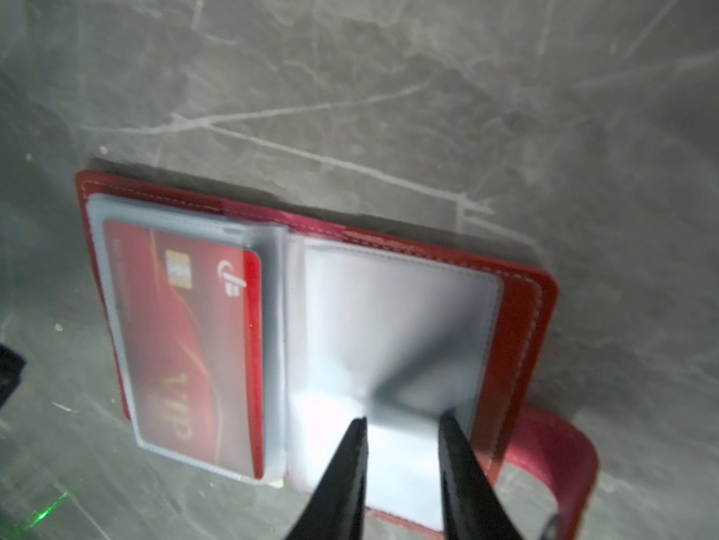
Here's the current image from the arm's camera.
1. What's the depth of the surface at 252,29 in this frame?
3.2 inches
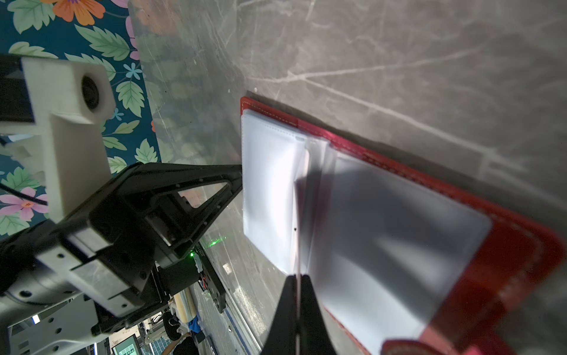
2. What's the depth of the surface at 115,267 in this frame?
4.6 inches
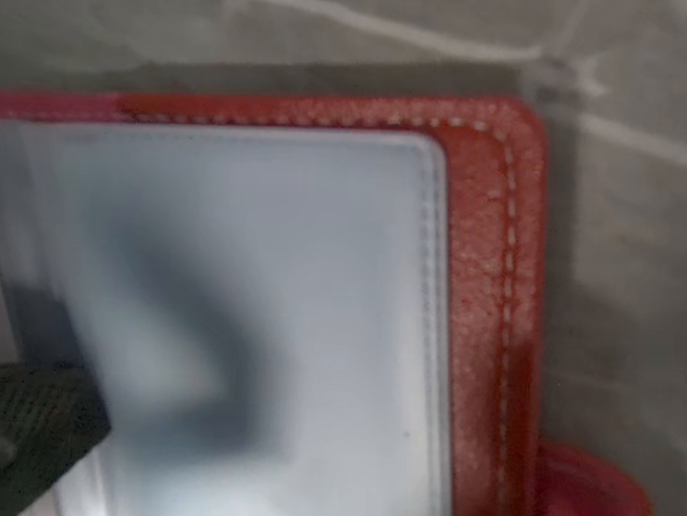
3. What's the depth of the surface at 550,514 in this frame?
3.1 inches
